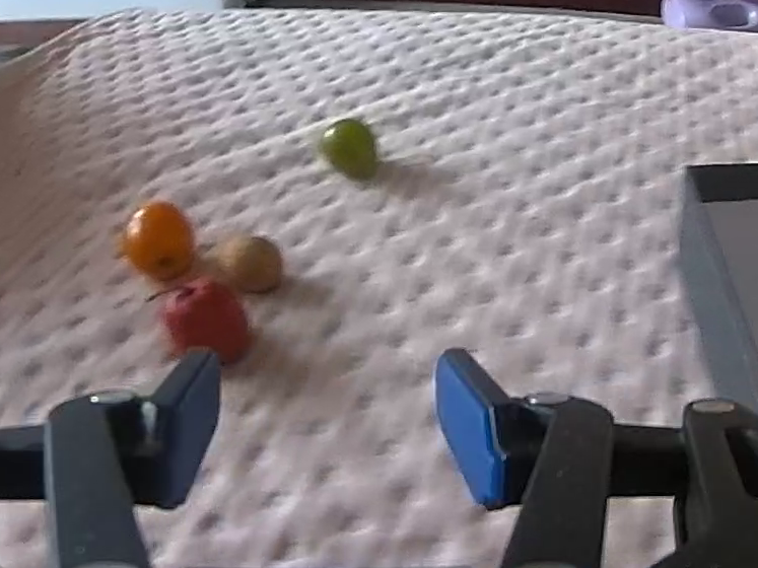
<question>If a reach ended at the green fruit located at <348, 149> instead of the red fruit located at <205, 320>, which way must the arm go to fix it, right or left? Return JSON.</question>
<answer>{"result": "left"}</answer>
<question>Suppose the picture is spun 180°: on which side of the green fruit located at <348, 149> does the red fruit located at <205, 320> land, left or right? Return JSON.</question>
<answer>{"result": "right"}</answer>
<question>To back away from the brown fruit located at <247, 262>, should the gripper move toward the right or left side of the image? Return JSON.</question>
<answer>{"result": "right"}</answer>
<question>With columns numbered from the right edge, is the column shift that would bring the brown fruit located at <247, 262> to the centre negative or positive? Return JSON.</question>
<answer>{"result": "negative"}</answer>
